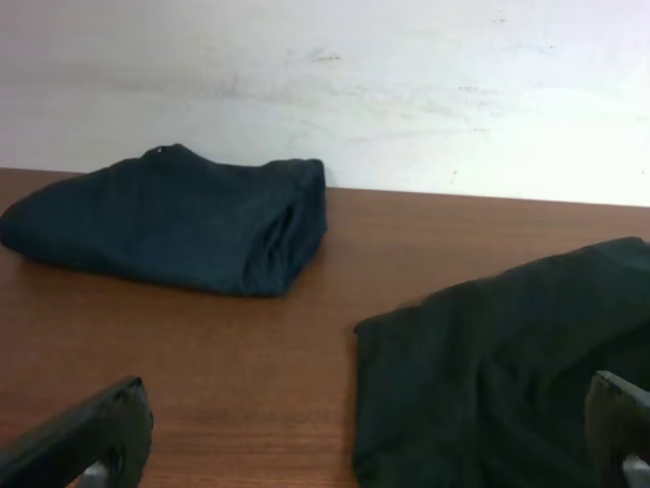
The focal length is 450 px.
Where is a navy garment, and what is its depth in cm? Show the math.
Position in the image: (174, 219)
Edge pixels: (23, 199), (323, 232)
Size in pixels = √((323 - 23)² + (232 - 199)²) = 302 px
Actual size ≈ 28.3 cm
Depth = focal length × actual size / size in pixels = 450 × 28.3 / 302 = 42.2 cm
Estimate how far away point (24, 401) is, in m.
0.288
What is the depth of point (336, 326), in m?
0.373
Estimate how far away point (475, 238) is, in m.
0.525
